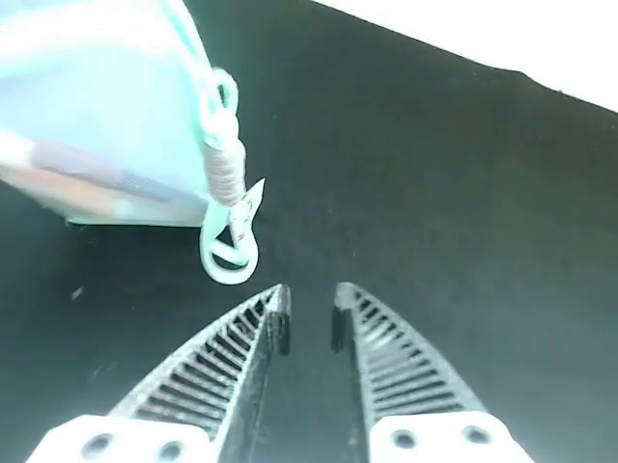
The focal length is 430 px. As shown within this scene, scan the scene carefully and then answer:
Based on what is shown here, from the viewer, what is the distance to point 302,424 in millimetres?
261

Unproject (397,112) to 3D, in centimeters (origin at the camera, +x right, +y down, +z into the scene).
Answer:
(6.9, -10.7, 38.9)

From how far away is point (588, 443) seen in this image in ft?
0.95

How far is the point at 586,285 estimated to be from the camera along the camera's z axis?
0.34 meters

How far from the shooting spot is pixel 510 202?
0.37m

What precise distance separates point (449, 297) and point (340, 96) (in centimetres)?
19.6

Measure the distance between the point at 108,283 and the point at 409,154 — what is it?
0.25 metres

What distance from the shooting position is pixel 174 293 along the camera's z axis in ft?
0.93

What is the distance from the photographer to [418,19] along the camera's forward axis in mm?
455

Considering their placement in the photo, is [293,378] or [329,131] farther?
[329,131]

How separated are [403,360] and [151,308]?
220mm

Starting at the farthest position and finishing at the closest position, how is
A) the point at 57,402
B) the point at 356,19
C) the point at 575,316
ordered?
1. the point at 356,19
2. the point at 575,316
3. the point at 57,402

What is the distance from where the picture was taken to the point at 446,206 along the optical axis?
1.156ft

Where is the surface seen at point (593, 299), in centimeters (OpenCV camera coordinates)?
(21.2, 5.3, 33.9)

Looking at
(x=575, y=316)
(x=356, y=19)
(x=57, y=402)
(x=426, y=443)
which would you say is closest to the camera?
(x=426, y=443)

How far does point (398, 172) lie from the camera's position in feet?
1.18

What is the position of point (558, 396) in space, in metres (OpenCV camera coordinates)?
(0.164, 0.114, 0.300)

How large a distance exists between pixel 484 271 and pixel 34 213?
32.1 cm

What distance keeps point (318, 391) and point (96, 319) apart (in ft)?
0.47

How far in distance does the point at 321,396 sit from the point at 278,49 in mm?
300

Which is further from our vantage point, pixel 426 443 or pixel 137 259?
pixel 137 259

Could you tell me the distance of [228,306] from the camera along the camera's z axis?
286 mm
